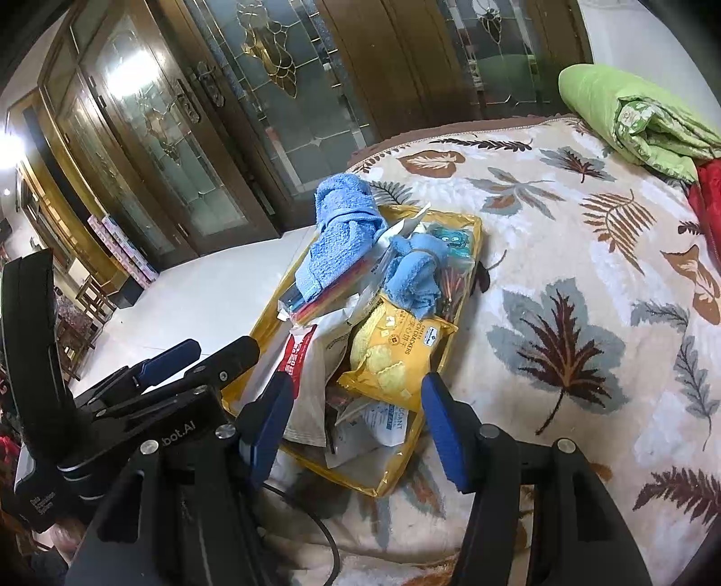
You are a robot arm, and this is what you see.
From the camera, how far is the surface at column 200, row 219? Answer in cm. 145 centimetres.
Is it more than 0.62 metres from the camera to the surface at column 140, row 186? Yes.
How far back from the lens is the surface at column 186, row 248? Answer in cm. 170 centimetres.
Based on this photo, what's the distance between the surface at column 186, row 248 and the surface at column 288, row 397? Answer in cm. 204 centimetres.
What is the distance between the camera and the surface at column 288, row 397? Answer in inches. 4 inches.
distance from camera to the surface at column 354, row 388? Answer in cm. 20 centimetres.
